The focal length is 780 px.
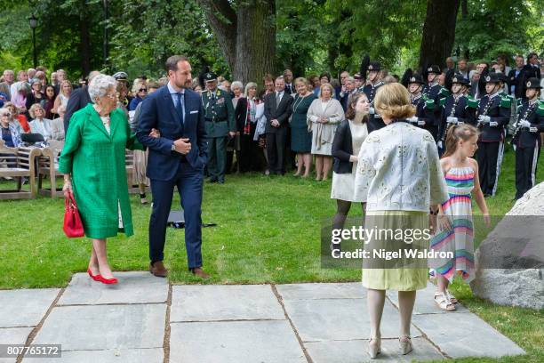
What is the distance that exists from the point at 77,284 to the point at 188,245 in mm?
1084

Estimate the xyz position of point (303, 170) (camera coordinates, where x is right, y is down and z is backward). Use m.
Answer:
(0.68, -0.24, -16.84)

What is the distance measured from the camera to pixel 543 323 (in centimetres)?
610

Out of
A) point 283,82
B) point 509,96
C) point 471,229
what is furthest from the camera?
point 283,82

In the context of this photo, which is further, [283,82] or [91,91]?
[283,82]

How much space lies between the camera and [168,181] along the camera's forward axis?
729 centimetres

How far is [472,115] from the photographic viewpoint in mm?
13617

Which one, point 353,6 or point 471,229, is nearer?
point 471,229

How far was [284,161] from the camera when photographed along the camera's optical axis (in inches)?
652

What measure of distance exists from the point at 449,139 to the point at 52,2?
27.0 metres

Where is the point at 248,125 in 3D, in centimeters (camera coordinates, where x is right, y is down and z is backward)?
(-50, -118, -1661)

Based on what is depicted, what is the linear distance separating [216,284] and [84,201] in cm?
142

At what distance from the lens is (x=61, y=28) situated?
3328 cm

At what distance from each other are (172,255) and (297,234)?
6.31 feet

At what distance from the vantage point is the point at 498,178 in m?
14.3

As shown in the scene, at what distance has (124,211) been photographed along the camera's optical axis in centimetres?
732

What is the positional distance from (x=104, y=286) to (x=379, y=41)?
52.8 ft

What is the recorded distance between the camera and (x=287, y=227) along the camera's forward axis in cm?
1031

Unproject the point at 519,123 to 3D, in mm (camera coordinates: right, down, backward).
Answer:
(3968, -933, -12539)

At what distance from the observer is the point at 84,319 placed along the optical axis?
6.16 metres

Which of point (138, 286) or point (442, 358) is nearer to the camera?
point (442, 358)

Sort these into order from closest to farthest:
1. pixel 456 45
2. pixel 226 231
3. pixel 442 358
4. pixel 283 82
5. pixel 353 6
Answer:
pixel 442 358 < pixel 226 231 < pixel 283 82 < pixel 353 6 < pixel 456 45

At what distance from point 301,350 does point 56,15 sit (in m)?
29.2
